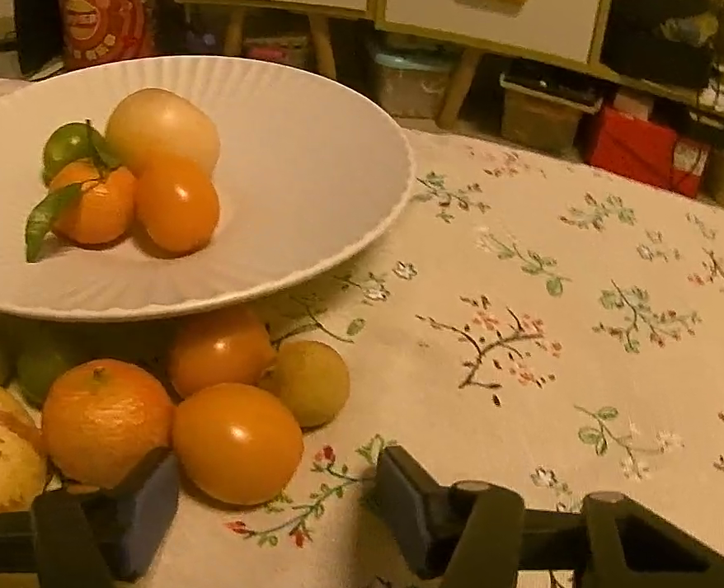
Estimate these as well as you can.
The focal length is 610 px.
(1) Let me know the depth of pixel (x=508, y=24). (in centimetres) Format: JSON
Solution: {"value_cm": 96}
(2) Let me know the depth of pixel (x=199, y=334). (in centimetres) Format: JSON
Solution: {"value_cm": 18}
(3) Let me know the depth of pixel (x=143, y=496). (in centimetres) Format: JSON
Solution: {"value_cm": 11}
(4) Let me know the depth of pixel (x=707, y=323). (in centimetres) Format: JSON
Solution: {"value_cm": 24}
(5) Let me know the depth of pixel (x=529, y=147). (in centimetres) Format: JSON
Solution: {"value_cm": 113}
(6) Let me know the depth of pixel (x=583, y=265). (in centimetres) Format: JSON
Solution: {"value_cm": 26}
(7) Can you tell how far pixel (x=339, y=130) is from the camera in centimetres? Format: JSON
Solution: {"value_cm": 28}
